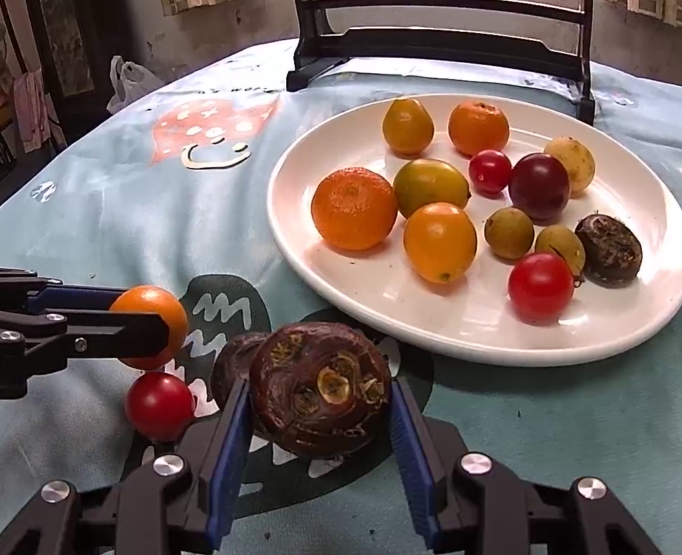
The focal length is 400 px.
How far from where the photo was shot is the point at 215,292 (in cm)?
21.0

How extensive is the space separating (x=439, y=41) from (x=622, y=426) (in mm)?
443

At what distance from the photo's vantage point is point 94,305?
164 millimetres

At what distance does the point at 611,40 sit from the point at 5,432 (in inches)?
49.23

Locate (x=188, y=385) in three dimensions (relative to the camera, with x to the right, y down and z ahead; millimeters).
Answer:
(-73, 51, 176)

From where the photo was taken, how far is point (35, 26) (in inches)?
45.41

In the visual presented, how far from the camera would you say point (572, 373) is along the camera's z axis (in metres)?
0.152

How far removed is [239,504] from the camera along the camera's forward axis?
5.22 inches

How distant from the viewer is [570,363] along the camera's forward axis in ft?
0.405

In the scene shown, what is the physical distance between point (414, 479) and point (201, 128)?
0.400 metres

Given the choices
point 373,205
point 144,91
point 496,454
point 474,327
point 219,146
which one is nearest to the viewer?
point 496,454

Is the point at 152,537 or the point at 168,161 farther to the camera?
the point at 168,161

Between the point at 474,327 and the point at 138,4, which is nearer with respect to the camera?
the point at 474,327

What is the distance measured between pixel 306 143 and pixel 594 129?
8.70 inches

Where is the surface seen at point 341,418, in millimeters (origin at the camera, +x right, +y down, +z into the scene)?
(0, 38, 104)

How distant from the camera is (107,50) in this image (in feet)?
3.867

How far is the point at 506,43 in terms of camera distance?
0.375 meters

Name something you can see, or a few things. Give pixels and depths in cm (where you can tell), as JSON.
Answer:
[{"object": "black wooden stand", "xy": [439, 37], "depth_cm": 40.5}, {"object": "white oval plate", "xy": [458, 345], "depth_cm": 13.1}, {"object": "dark brown water chestnut", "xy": [322, 384]}, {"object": "red cherry tomato", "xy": [159, 403], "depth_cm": 14.4}]
